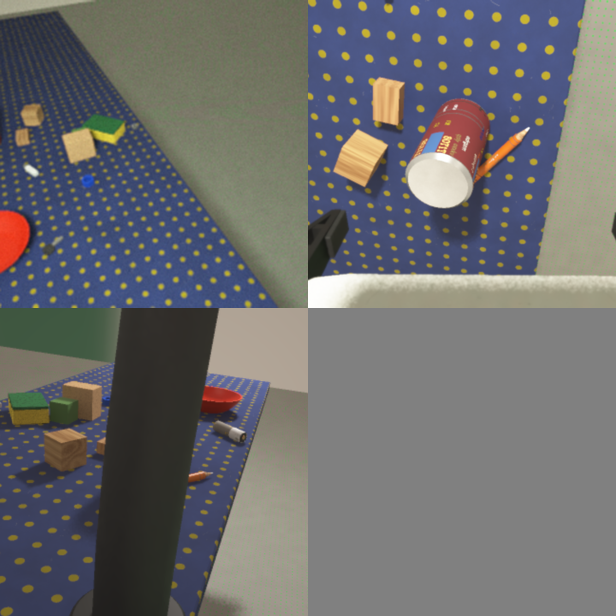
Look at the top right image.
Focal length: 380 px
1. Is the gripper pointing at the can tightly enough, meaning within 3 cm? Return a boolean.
false
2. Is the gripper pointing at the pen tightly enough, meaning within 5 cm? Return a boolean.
false
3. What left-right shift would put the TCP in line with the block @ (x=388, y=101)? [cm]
10.7 left
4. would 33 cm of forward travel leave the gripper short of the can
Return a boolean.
false
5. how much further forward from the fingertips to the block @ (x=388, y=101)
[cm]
31.1
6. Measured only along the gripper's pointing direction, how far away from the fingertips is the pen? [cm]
30.7
